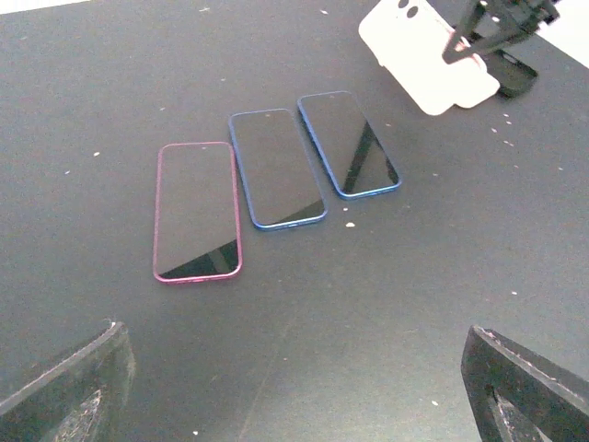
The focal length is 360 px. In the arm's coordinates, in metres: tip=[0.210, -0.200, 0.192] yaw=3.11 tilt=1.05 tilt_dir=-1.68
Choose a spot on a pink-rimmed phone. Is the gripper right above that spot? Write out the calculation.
Pink-rimmed phone: at (197, 210)
Going straight down, the gripper lands at: (261, 422)
Error right in the picture ≈ -0.070 m
Error up in the picture ≈ 0.170 m
Picture right, in the arm's axes = (cos(yaw), sin(yaw)) = (cos(3.11), sin(3.11)) = (-1.000, 0.032)
Picture up, in the arm's axes = (-sin(yaw), cos(yaw)) = (-0.032, -1.000)
Move = error right * picture right + error up * picture up = -0.070 * (-1.000, 0.032) + 0.170 * (-0.032, -1.000) = (0.065, -0.172) m
Goal = tip + move = (0.210, -0.200) + (0.065, -0.172) = (0.275, -0.372) m
Distance to move = sqrt(0.065^2 + (-0.172)^2) = 0.184 m
Lined up (within 0.02 m)? 0.184 >= 0.02, so no
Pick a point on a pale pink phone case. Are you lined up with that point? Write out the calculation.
Pale pink phone case: at (423, 55)
Going straight down, the gripper lands at: (261, 422)
Error right in the picture ≈ 0.164 m
Error up in the picture ≈ 0.377 m
Picture right, in the arm's axes = (cos(yaw), sin(yaw)) = (cos(3.11), sin(3.11)) = (-1.000, 0.032)
Picture up, in the arm's axes = (-sin(yaw), cos(yaw)) = (-0.032, -1.000)
Move = error right * picture right + error up * picture up = 0.164 * (-1.000, 0.032) + 0.377 * (-0.032, -1.000) = (-0.176, -0.372) m
Goal = tip + move = (0.210, -0.200) + (-0.176, -0.372) = (0.034, -0.572) m
Distance to move = sqrt((-0.176)^2 + (-0.372)^2) = 0.412 m
Lined up (within 0.02 m)? 0.412 >= 0.02, so no
